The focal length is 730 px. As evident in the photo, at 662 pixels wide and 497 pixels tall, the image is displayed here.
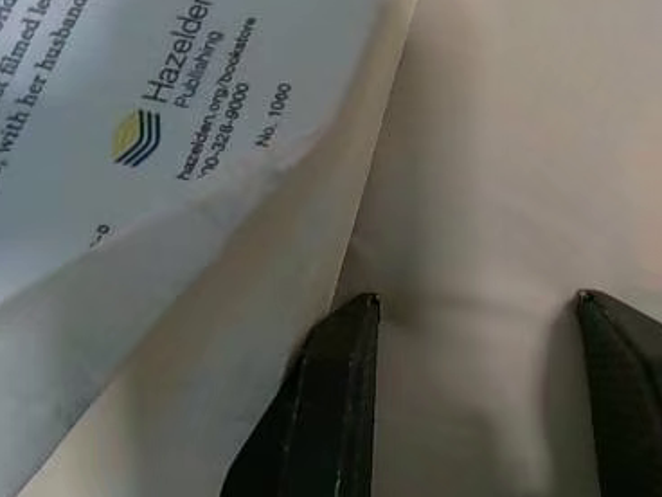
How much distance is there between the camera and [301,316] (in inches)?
3.73

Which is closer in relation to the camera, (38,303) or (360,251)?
(38,303)

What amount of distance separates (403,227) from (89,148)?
45mm

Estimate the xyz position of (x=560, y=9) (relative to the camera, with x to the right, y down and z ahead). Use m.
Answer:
(0.036, -0.038, 0.111)

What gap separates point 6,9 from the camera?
0.10 m

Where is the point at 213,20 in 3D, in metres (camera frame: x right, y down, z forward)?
(-0.015, -0.030, 0.096)

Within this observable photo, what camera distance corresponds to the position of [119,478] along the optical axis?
0.09 m

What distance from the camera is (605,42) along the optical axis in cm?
11.0

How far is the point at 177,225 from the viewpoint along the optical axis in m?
0.08

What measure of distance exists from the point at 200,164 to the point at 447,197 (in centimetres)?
4.0

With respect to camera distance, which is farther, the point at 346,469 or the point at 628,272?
the point at 628,272

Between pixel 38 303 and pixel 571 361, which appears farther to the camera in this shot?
pixel 571 361

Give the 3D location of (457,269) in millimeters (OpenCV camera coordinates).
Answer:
(19, 3, 108)

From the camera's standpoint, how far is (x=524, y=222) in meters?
0.11

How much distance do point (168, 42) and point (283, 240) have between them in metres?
0.03

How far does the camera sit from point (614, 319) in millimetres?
89

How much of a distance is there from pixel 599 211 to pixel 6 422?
0.270 ft

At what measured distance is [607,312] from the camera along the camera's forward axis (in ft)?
0.30

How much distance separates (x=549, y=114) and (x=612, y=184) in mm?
15

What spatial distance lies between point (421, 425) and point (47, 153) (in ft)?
0.20

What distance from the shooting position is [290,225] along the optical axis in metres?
0.09
